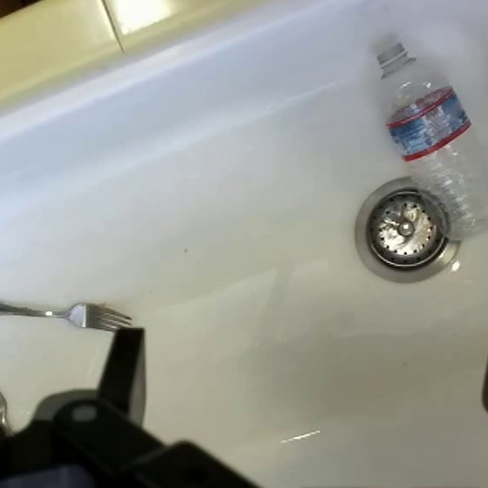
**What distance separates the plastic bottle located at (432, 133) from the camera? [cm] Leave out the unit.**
59.0

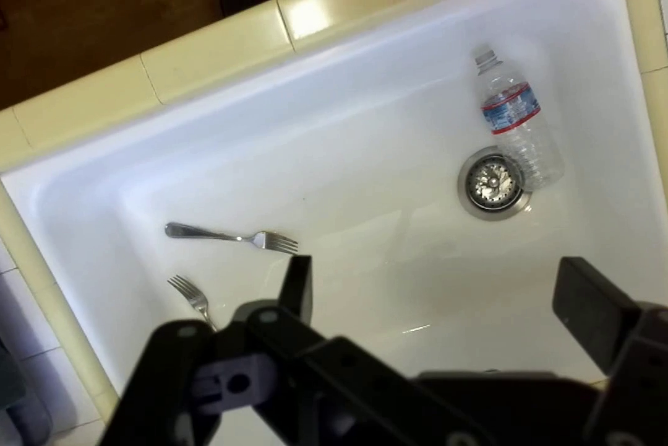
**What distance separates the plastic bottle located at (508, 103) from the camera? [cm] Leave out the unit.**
59.1

